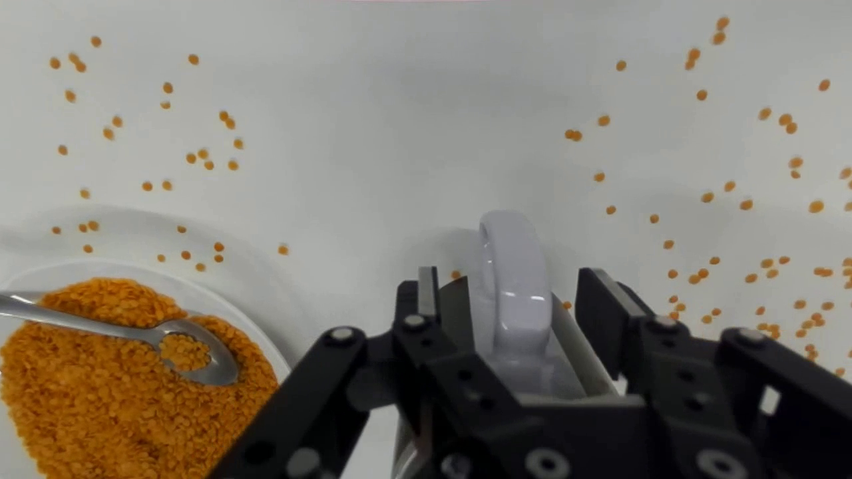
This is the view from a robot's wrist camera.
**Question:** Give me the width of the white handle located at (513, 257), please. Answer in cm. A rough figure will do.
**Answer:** 2 cm

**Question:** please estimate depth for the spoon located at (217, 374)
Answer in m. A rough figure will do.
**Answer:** 0.23 m

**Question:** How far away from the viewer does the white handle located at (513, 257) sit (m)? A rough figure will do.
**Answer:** 0.15 m

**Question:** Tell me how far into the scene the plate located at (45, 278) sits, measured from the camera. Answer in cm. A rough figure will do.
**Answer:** 22 cm

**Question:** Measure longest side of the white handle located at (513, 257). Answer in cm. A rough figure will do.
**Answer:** 5 cm

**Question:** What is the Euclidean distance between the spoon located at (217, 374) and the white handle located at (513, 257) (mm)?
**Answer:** 172 mm

